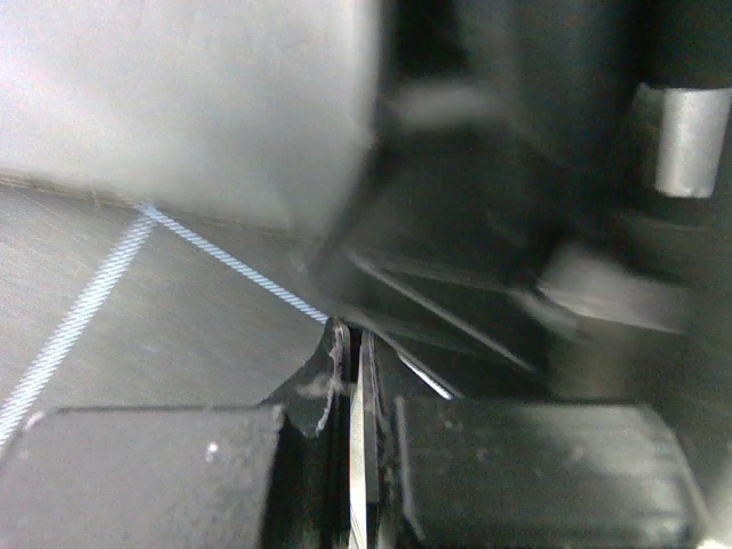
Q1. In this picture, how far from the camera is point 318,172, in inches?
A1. 5.8 inches

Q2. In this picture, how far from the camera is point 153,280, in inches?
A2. 5.5 inches

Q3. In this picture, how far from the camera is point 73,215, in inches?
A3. 5.2 inches

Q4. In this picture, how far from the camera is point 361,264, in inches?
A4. 3.8 inches

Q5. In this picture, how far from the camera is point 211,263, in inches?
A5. 5.6 inches

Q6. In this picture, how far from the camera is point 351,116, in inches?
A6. 5.8 inches

